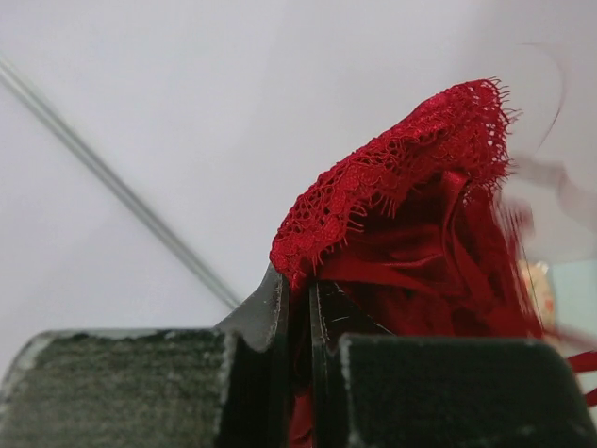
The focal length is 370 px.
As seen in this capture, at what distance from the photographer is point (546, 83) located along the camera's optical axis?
1.434 feet

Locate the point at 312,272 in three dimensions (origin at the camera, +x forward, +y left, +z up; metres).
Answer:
(0.118, -0.005, -0.015)

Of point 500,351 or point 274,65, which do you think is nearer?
point 500,351

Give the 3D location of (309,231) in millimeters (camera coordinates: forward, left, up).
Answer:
(121, -4, -2)

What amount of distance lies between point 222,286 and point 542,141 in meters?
0.825

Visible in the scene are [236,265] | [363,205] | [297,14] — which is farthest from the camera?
[236,265]

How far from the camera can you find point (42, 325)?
71.6 centimetres

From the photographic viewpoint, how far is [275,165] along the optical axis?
67.6 cm

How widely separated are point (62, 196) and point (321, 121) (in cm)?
59.2

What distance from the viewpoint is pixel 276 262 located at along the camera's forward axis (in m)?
0.121

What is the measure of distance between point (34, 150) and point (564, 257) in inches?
40.31

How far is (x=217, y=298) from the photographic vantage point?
1041mm

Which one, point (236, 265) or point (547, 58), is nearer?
point (547, 58)

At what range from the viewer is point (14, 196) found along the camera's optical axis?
2.383 ft

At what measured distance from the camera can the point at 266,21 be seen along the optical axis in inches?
19.88

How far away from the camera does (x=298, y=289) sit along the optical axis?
0.109 m

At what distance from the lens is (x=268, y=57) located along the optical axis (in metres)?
0.540

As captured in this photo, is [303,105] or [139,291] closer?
[303,105]

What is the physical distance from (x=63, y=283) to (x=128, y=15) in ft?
1.741

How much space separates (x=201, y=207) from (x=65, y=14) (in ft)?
1.377

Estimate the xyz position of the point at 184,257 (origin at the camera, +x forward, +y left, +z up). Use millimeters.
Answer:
(971, 299, -87)

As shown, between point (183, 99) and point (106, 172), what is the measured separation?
334 millimetres

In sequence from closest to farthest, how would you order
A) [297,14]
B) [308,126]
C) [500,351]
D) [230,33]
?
[500,351]
[297,14]
[230,33]
[308,126]
